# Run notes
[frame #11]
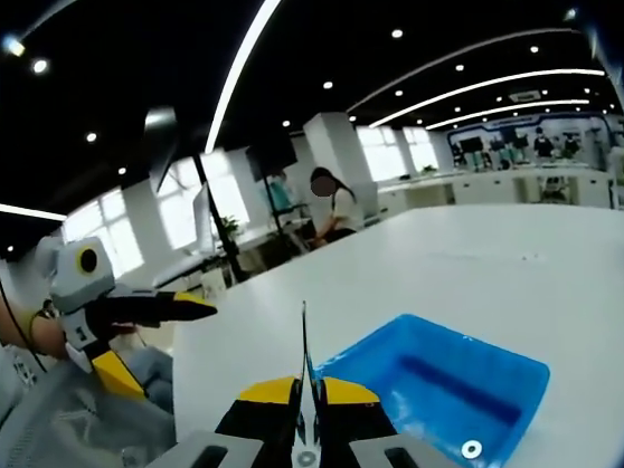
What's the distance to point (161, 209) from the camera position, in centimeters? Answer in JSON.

{"estimate_cm": 364.7}

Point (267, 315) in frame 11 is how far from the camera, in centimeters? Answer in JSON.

{"estimate_cm": 43.7}

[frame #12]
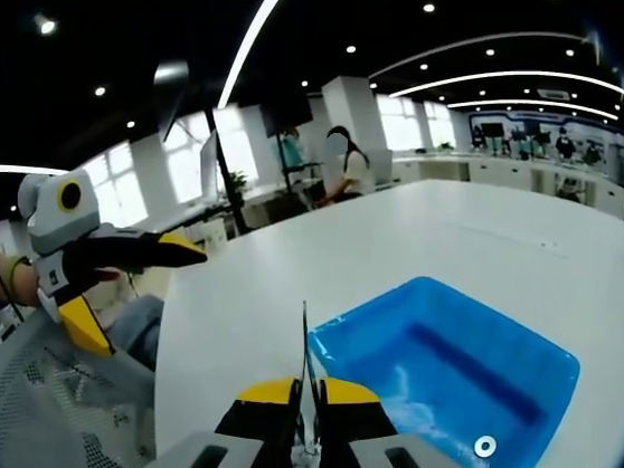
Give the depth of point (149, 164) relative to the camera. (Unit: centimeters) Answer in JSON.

{"estimate_cm": 337.1}

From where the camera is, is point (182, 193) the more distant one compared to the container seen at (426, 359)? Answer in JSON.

{"estimate": true}

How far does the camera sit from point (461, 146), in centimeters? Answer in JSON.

{"estimate_cm": 548.9}

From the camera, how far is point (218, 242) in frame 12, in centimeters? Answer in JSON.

{"estimate_cm": 59.4}

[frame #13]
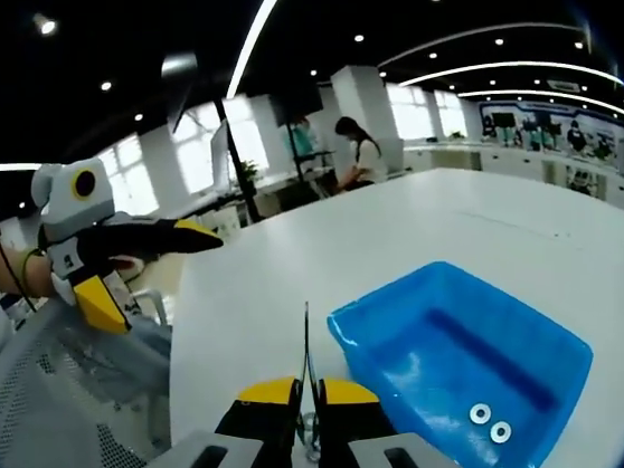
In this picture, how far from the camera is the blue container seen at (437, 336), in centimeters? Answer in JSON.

{"estimate_cm": 16.9}

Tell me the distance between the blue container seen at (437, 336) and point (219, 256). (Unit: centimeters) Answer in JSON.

{"estimate_cm": 48.0}

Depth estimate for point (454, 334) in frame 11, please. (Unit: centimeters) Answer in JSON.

{"estimate_cm": 16.1}

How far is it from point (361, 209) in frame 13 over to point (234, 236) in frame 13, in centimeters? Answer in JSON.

{"estimate_cm": 36.3}

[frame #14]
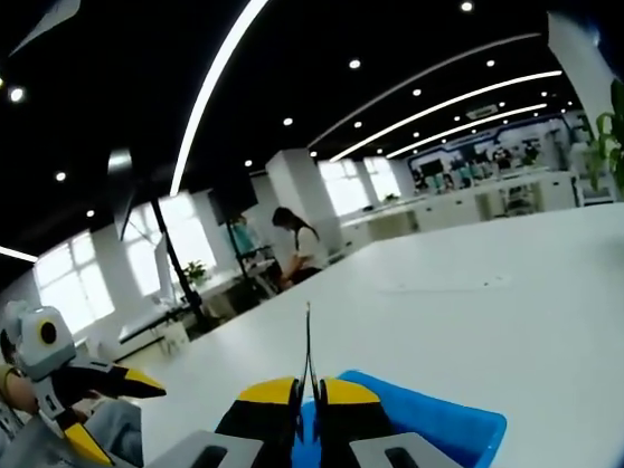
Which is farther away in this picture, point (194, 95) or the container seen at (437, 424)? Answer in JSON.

{"estimate": "point (194, 95)"}

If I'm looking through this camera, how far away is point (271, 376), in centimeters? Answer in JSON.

{"estimate_cm": 32.3}

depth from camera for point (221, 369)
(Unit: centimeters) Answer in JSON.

{"estimate_cm": 39.0}

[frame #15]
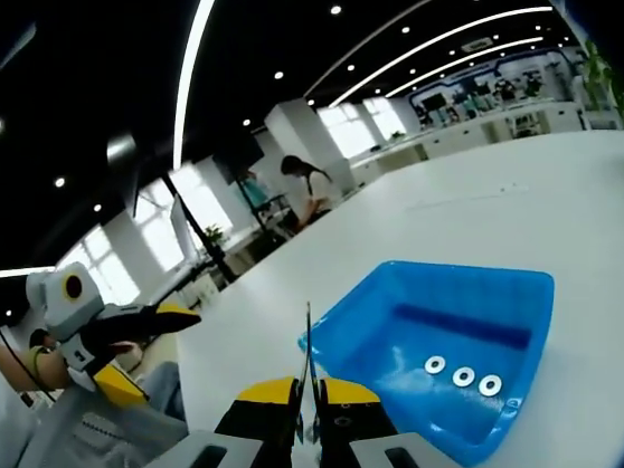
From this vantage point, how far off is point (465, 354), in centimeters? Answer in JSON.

{"estimate_cm": 13.2}

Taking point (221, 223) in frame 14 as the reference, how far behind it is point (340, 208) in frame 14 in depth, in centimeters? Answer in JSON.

{"estimate_cm": 313.9}

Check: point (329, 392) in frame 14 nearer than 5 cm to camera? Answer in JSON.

{"estimate": false}

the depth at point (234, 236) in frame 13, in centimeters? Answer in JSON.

{"estimate_cm": 65.6}

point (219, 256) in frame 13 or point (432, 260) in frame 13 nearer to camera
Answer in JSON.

{"estimate": "point (432, 260) in frame 13"}

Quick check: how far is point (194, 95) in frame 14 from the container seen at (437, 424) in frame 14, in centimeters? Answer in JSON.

{"estimate_cm": 296.4}

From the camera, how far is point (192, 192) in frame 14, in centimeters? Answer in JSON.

{"estimate_cm": 428.3}

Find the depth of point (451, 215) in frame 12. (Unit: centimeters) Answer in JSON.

{"estimate_cm": 50.6}

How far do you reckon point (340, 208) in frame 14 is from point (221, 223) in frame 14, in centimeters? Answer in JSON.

{"estimate_cm": 347.1}

